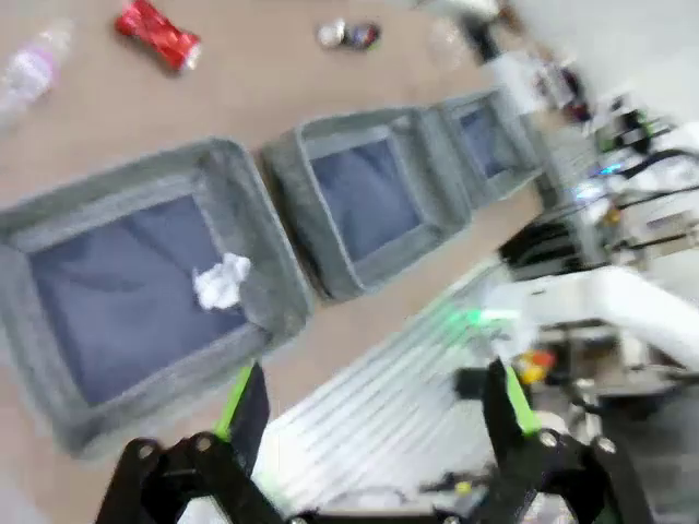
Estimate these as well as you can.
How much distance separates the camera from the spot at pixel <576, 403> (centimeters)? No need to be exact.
101 cm

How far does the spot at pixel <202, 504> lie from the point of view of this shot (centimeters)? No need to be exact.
48 cm

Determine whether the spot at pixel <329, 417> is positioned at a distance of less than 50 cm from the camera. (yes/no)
no

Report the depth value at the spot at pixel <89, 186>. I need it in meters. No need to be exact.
0.30 m

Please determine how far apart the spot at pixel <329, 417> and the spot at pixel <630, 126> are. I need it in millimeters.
774 mm

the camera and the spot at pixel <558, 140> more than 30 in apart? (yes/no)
yes

